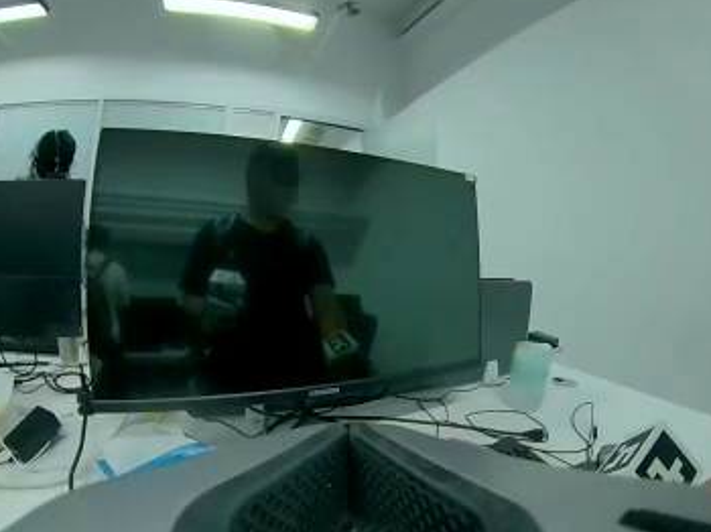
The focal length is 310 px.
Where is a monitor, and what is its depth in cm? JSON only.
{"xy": [254, 273], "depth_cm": 39.8}
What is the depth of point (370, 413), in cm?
56.9
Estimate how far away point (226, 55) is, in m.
2.592
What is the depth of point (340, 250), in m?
0.447
